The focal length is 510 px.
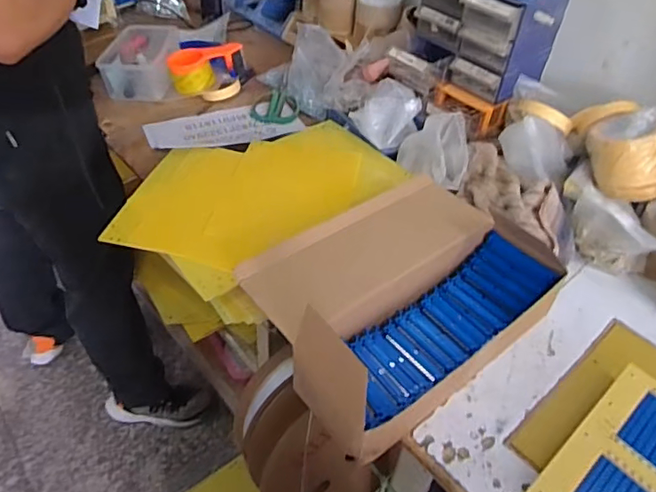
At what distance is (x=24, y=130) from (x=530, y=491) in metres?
0.96

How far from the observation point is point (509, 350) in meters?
0.71

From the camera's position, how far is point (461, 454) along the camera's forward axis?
0.60m

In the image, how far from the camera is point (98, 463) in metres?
1.42

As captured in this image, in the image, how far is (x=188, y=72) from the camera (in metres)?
1.11

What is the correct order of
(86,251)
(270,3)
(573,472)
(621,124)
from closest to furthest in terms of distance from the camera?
(573,472) < (621,124) < (86,251) < (270,3)

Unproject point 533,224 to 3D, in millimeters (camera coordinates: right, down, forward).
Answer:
(322, -34, 798)

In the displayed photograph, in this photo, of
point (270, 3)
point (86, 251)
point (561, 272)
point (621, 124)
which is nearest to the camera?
point (561, 272)

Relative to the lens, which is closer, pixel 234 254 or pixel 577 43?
pixel 234 254

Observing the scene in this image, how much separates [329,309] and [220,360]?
91.5 centimetres

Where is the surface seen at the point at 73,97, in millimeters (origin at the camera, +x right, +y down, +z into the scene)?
(-483, -283, 971)

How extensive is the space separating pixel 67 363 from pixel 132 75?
0.95m

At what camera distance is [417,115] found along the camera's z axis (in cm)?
93.1

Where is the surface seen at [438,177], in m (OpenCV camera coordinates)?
(0.187, -0.116, 0.854)

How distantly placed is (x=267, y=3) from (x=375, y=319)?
43.32 inches

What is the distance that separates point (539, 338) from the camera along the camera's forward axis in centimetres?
73.2

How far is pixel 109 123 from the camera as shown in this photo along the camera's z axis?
106.9cm

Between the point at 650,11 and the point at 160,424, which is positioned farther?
the point at 160,424

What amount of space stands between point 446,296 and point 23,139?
789 mm

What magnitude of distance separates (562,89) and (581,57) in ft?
0.23

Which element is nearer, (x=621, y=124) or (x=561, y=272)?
(x=561, y=272)

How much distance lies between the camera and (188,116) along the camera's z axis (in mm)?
1086

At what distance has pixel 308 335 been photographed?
549 millimetres
